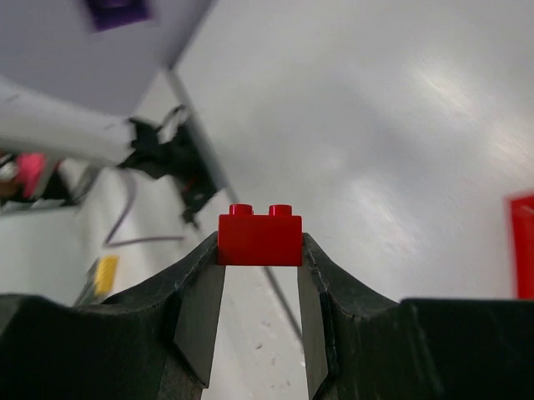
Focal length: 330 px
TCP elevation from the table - 0.27m
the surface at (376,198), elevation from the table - 0.00m
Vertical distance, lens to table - 0.38m
